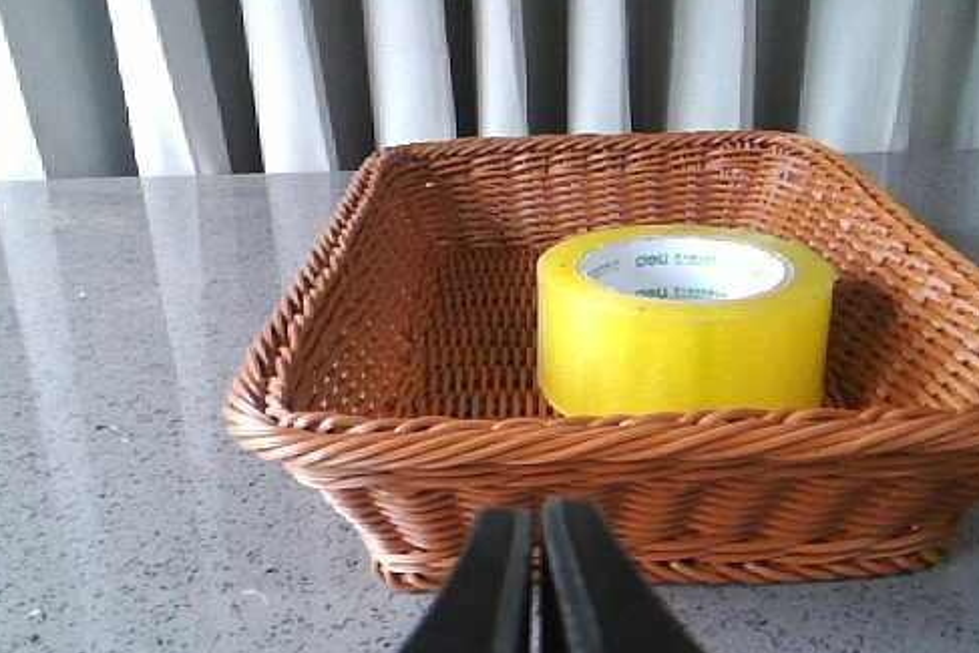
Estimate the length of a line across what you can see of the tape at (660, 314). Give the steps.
True size ≈ 10.3 cm
Edges: (539, 320), (829, 320)
Size in pixels = 829 − 539 = 290 px
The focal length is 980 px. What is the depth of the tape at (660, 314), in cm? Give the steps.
Depth = focal length × true size / size in pixels = 980 × 10.3 / 290 = 34.8 cm
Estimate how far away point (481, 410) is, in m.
0.380
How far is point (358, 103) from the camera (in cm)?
76.8
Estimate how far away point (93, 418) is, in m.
0.402
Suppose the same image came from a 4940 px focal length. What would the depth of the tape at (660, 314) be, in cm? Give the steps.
Depth = focal length × true size / size in pixels = 4940 × 10.3 / 290 = 175.5 cm
